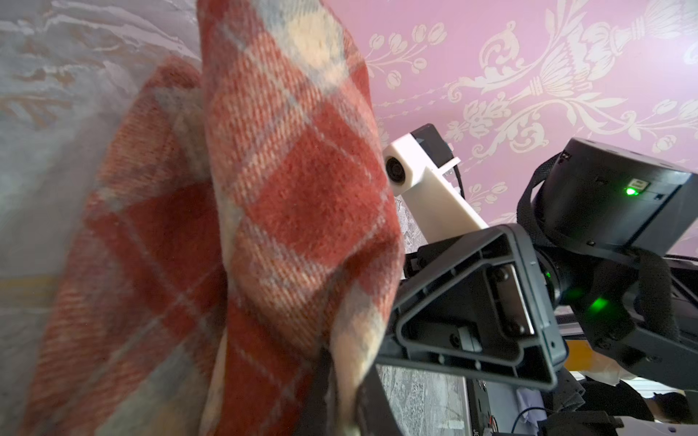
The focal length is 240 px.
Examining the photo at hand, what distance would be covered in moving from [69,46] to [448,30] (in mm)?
386

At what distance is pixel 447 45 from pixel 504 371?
1.245 feet

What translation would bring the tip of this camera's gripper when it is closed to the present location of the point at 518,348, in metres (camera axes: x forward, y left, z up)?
(0.017, -0.079, -0.008)

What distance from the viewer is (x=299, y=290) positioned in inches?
3.24

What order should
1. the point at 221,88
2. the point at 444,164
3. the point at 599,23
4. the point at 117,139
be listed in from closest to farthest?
the point at 221,88 < the point at 117,139 < the point at 444,164 < the point at 599,23

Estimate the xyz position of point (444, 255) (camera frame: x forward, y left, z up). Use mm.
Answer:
(126, -50, -20)

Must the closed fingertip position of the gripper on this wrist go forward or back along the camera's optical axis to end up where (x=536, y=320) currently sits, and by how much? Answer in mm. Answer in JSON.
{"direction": "forward", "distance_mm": 21}

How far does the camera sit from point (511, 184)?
44.0cm

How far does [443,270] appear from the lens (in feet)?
0.39

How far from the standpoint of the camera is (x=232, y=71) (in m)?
0.08

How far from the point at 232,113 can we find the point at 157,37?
127mm

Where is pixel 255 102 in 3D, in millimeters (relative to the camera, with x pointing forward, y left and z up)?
(81, 30, 34)

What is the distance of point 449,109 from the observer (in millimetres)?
392

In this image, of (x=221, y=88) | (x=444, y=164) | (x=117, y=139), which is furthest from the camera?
(x=444, y=164)

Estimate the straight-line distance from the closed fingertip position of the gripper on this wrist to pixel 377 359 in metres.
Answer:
0.02

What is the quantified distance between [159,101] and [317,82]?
9.6cm

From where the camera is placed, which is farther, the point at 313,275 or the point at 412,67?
the point at 412,67

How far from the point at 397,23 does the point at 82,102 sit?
1.196 feet

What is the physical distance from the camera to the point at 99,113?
11.3 centimetres

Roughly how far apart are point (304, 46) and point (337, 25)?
0.073ft

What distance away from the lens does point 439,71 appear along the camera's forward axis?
1.198ft

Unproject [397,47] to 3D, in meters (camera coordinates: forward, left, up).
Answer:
(0.360, -0.075, 0.229)

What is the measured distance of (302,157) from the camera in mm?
87

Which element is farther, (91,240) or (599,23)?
(599,23)

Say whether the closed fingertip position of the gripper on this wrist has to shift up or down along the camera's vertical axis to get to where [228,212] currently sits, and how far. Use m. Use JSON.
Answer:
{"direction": "up", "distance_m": 0.051}

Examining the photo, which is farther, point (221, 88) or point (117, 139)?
point (117, 139)

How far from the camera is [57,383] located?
0.08 metres
